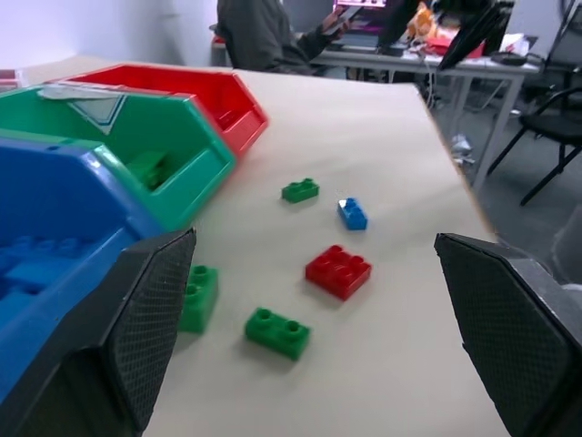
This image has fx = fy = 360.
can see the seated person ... Y
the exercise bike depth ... no exercise bike in view
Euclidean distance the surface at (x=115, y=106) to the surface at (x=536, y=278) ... 32.1 cm
